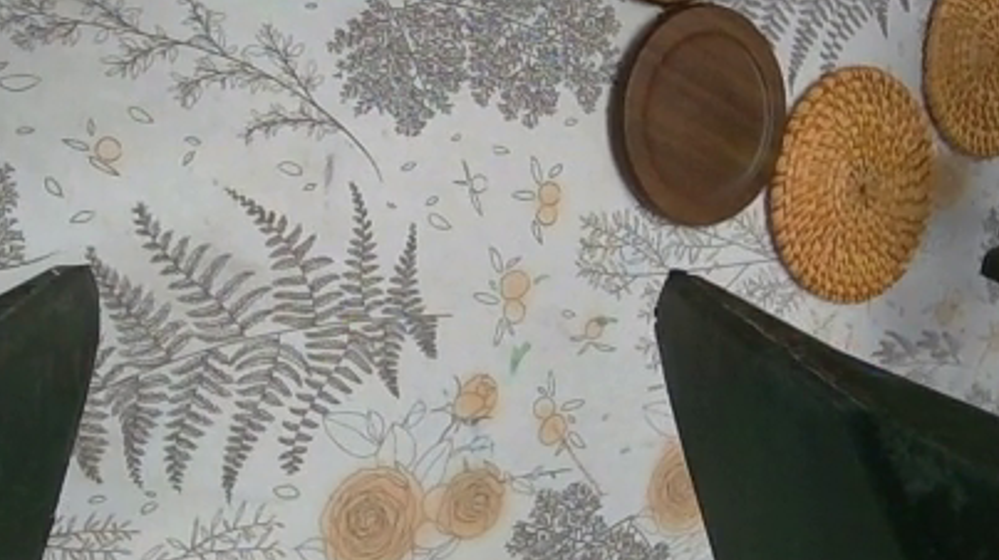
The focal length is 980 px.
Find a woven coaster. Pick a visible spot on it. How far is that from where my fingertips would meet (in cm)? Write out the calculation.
Where the fingertips would meet: pixel (378, 292), depth ≈ 14.9 cm
Woven coaster: pixel (849, 192), depth ≈ 43.6 cm
Forward = object depth - fingertip depth = 43.6 - 14.9 = 28.7 cm
Right of the fingertips ≈ 20.9 cm
Down from the fingertips ≈ -1.0 cm
Distance = sqrt(forward^2 + right^2 + down^2) = sqrt(28.7^2 + 20.9^2 + (-1.0)^2) = 35.5 cm
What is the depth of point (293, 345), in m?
0.324
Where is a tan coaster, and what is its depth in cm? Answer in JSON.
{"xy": [987, 40], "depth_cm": 47.2}
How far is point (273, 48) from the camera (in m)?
0.314
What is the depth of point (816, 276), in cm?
42.8
